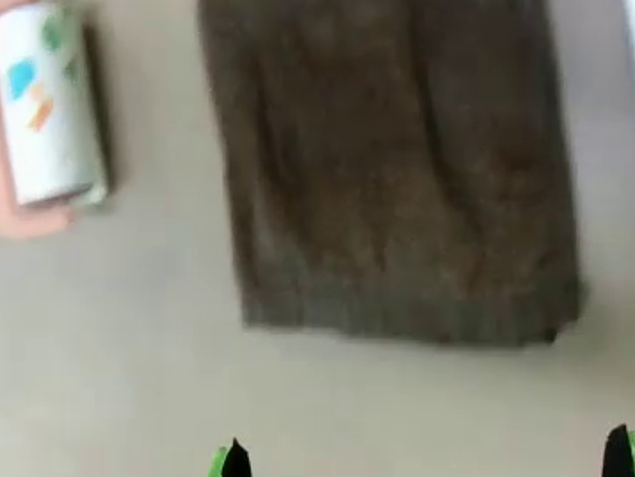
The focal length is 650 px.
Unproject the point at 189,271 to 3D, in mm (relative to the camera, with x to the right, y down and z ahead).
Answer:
(-68, 17, 339)

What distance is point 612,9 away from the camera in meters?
0.205

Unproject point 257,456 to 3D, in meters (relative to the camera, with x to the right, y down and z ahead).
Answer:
(-0.033, 0.118, 0.338)

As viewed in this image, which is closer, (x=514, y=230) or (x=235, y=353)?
(x=514, y=230)

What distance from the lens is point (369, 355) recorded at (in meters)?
0.287

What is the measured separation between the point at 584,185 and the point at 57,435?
1.349 ft

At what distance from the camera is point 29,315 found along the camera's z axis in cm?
44.0

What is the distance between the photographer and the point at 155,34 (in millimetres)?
322

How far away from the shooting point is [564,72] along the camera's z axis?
0.718 ft

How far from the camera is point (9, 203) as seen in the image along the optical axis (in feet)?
1.002

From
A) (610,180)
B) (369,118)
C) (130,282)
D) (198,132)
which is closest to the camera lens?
(610,180)

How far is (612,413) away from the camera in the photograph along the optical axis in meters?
0.230

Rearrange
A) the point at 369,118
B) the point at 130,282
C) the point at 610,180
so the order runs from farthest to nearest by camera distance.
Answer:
the point at 130,282 > the point at 369,118 > the point at 610,180

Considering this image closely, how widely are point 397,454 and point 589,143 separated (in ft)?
0.535

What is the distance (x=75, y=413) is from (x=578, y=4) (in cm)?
40.5

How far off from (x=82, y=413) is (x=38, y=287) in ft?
0.310

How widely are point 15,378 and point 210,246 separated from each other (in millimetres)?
260

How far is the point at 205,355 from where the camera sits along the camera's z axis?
34.4cm

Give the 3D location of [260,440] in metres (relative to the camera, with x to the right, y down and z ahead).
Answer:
(-0.030, 0.108, 0.334)

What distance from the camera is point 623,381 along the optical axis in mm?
226

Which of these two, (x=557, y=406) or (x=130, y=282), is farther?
(x=130, y=282)

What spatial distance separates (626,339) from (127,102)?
0.275 m
